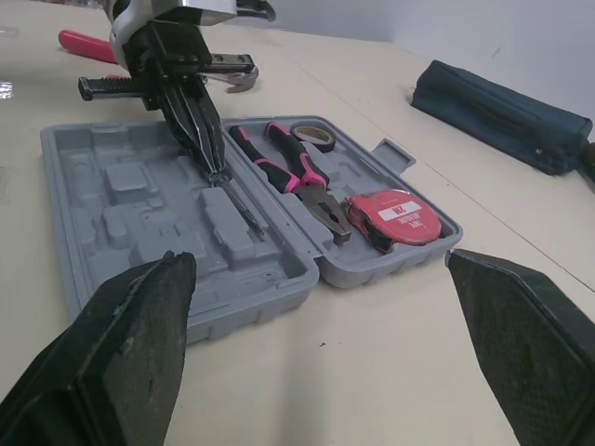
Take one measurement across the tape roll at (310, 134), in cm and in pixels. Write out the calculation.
Real size ≈ 4.5 cm
Edges: (295, 126), (334, 146)
Size in pixels = √((334 − 295)² + (146 − 126)²) = 44 px
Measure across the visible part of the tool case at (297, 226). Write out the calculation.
Real size ≈ 25.6 cm
Edges: (56, 236), (453, 221)
Size in pixels = √((453 − 56)² + (236 − 221)²) = 397 px
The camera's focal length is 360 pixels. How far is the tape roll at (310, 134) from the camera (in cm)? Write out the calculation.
Distance = focal length × real size / size in pixels = 360 × 4.5 / 44 = 36.8 cm
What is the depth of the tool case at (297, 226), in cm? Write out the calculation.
Distance = focal length × real size / size in pixels = 360 × 25.6 / 397 = 23.2 cm
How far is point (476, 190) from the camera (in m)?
0.375
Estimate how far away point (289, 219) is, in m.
0.240
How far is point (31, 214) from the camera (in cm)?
21.9
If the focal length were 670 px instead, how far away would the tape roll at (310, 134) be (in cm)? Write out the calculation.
Distance = focal length × real size / size in pixels = 670 × 4.5 / 44 = 68.5 cm
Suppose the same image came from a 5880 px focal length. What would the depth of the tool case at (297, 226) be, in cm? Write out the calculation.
Distance = focal length × real size / size in pixels = 5880 × 25.6 / 397 = 379.2 cm
